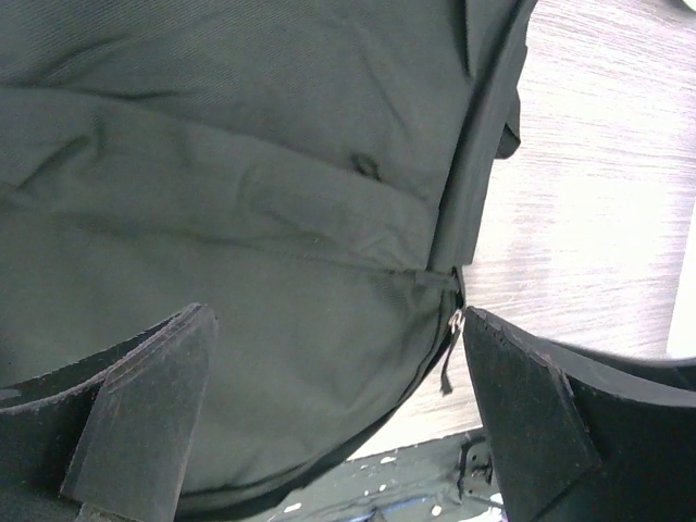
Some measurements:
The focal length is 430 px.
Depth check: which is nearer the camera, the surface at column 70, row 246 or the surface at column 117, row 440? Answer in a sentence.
Checking the surface at column 70, row 246 against the surface at column 117, row 440, the one with less depth is the surface at column 117, row 440.
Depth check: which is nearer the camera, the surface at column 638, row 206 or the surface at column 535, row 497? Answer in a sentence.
Checking the surface at column 638, row 206 against the surface at column 535, row 497, the one with less depth is the surface at column 535, row 497.
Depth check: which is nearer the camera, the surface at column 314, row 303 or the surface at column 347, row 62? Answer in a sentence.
Checking the surface at column 314, row 303 against the surface at column 347, row 62, the one with less depth is the surface at column 347, row 62.
